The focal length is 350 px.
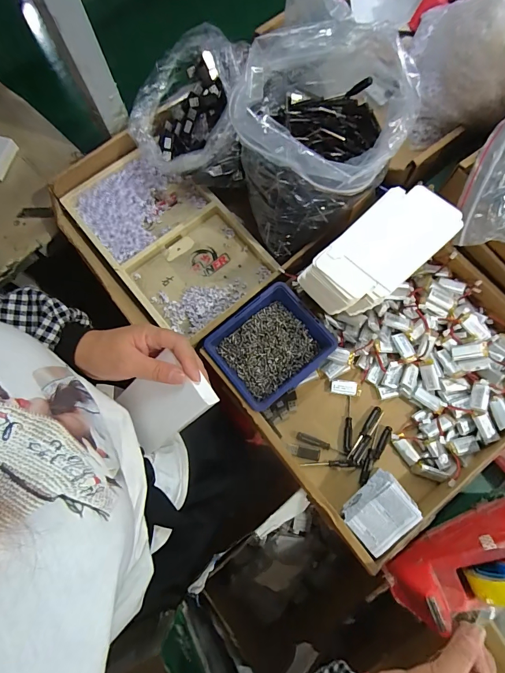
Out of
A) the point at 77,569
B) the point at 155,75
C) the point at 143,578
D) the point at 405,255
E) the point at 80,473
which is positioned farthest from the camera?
the point at 155,75

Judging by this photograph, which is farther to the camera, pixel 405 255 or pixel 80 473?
pixel 405 255

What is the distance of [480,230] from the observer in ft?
1.366

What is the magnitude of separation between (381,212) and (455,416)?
0.284 meters

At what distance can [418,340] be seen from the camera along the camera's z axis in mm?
495

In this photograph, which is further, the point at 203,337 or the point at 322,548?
the point at 322,548

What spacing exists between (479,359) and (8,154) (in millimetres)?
819

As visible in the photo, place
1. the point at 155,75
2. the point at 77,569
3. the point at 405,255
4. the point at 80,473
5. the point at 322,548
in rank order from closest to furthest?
the point at 77,569
the point at 80,473
the point at 405,255
the point at 155,75
the point at 322,548

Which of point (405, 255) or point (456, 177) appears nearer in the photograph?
point (405, 255)

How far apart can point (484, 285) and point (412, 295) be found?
0.103 meters

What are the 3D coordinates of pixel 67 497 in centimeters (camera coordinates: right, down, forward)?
(-11.2, 9.8, 21.4)

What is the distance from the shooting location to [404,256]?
41.9 centimetres

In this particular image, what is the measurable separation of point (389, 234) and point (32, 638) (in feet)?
1.512

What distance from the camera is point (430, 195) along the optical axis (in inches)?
17.26

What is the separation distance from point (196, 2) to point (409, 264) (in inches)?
38.43

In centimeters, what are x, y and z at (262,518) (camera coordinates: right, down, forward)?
(2.2, 42.0, 80.6)

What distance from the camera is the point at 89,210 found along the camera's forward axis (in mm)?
588

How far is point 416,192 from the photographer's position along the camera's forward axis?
443 mm

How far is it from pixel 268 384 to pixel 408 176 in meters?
0.393

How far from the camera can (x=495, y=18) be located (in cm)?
46.5

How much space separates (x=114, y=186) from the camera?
0.598 metres

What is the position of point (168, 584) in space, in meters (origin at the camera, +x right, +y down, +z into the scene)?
(-0.192, 0.569, 0.801)

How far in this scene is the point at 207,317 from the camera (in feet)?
1.740
